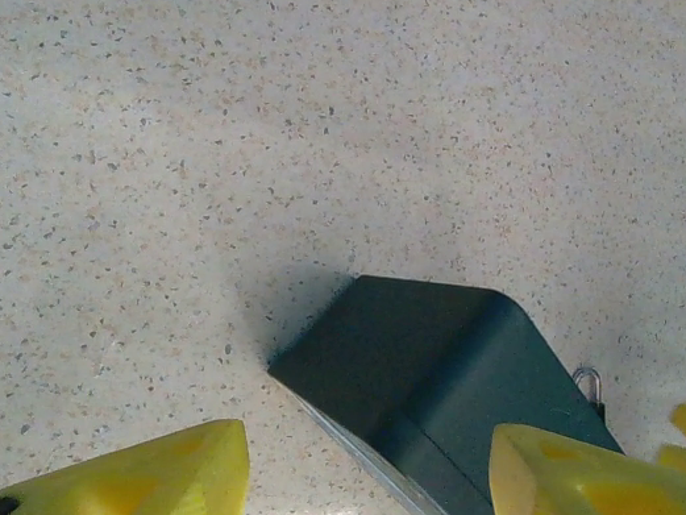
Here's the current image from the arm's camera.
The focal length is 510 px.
(1) Give me the range from the camera to the surface at (92, 420). (in millimetres)
Solution: 244
(2) How far from the camera would you say the box @ (440, 394) is? (in millimetres)
Solution: 183
(3) What's the depth of the surface at (249, 196) in this frame? (in millimetres)
Solution: 271
(4) Depth estimate for the surface at (595, 83), please. (in millimetres)
Solution: 379
(5) how far away is the surface at (82, 100) from the camera in this shot
(in millimetres)
Solution: 236
(6) What's the depth of the surface at (576, 186) in this frame? (in millimetres)
Solution: 375
(7) Tell me the distance between the camera and the surface at (224, 489). (in millimetres)
Solution: 81
(8) Tell me how far into the scene the surface at (564, 311) sits, measured from the camera. (in millimetres)
Solution: 376
